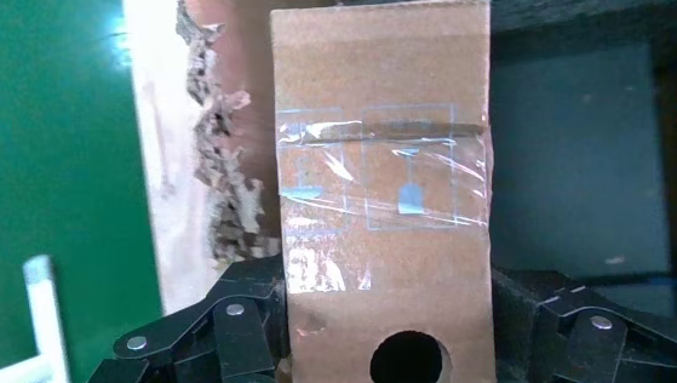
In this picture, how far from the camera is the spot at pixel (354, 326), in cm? 13.3 cm from the camera.
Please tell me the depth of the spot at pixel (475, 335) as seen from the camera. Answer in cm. The depth is 13.3 cm.
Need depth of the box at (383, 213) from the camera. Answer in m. I'd estimate 0.133 m.
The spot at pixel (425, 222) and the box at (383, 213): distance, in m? Straight line: 0.011 m.
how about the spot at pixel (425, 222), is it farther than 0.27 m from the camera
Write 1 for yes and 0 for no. 0
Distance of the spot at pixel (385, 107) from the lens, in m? 0.134 m.
